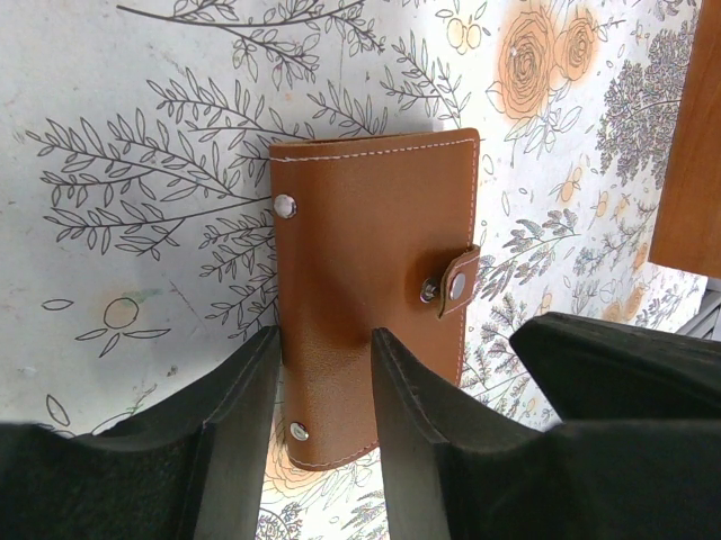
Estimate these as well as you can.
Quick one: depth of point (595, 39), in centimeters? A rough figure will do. Point (595, 39) has a depth from the camera of 23 cm.
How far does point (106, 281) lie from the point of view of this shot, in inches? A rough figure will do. From where the picture was taken, point (106, 281) is about 4 in away.
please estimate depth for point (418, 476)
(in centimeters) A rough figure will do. Point (418, 476) lies at roughly 8 cm from the camera.
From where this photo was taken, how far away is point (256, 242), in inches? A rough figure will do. In this image, the depth of point (256, 242) is roughly 5 in.
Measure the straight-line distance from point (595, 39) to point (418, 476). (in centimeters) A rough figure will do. A straight line from point (595, 39) to point (418, 476) would be 23 cm long.
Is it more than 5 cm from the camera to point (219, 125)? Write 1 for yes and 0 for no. 1
